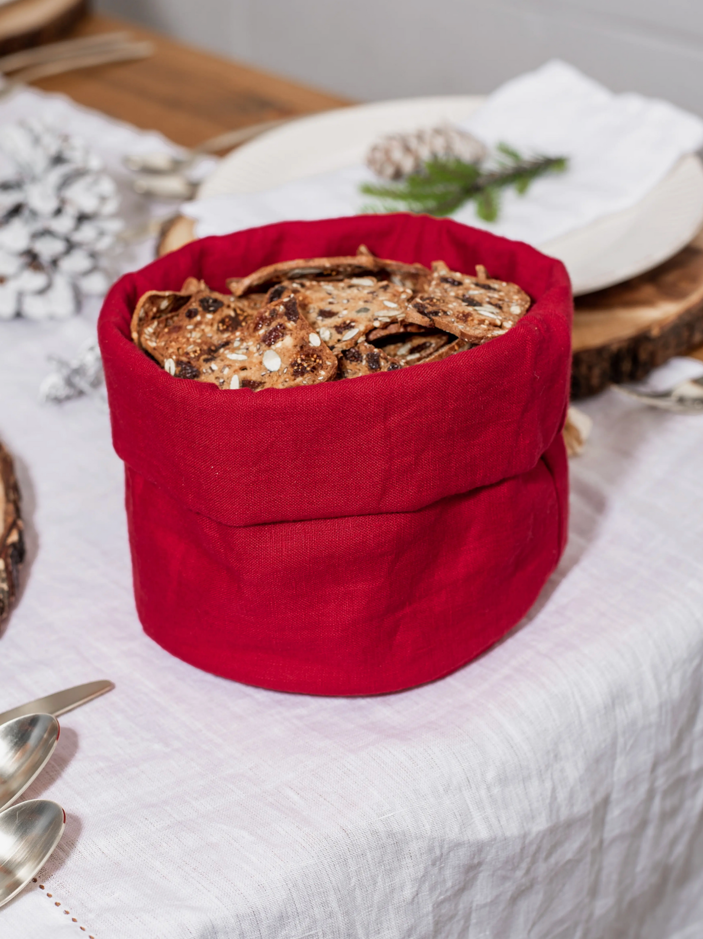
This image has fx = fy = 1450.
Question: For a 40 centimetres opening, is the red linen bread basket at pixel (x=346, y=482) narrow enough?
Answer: yes

